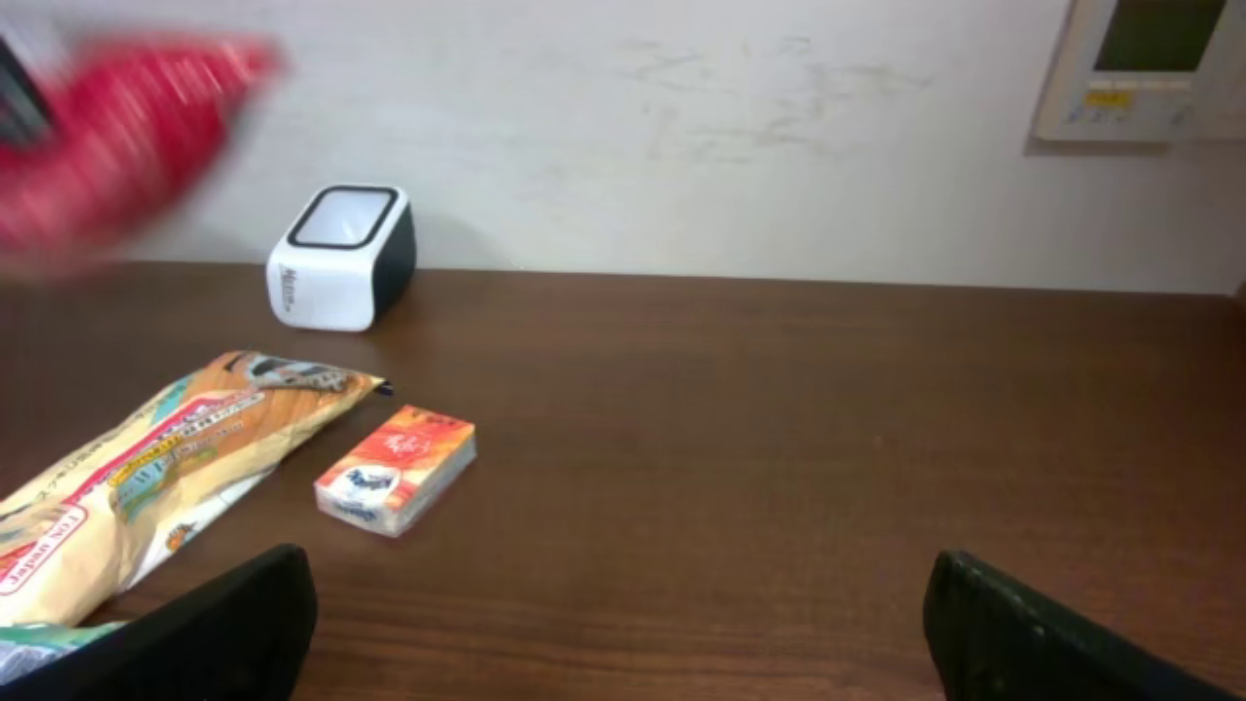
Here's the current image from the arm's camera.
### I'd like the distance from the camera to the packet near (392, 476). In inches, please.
It's 13.0 inches away.

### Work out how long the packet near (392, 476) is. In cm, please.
Around 7.7 centimetres long.

